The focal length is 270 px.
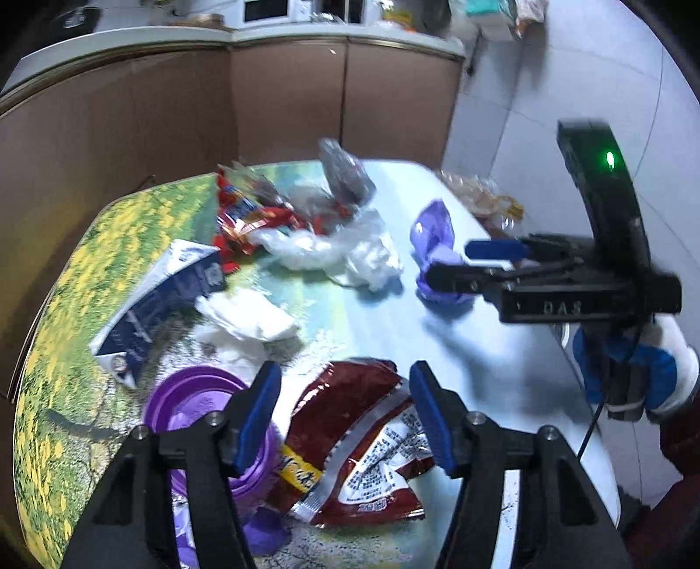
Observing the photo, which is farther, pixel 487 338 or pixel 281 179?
pixel 281 179

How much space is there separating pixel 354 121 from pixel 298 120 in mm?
225

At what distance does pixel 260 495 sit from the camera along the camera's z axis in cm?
10.9

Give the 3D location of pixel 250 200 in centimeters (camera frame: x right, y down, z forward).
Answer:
(-8.4, -8.3, 21.6)

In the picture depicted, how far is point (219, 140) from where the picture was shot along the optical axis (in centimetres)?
79.0

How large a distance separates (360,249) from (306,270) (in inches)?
2.27

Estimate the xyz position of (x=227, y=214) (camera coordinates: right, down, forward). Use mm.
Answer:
(-107, -72, 217)

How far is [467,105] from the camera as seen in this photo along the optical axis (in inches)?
29.35

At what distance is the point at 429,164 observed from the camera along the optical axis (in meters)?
1.057

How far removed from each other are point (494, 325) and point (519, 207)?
618mm

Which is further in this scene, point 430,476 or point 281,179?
point 281,179

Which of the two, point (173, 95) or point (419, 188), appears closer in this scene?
point (419, 188)

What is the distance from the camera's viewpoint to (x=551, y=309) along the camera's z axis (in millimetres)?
99

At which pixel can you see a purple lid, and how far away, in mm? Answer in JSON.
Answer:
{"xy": [193, 407], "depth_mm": 141}

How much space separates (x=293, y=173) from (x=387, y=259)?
0.245 m

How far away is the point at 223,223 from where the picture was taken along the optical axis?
216mm

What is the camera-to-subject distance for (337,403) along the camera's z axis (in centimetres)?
12.6

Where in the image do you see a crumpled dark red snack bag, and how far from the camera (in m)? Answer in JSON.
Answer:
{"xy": [359, 442], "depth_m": 0.127}

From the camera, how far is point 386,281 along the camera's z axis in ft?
0.698
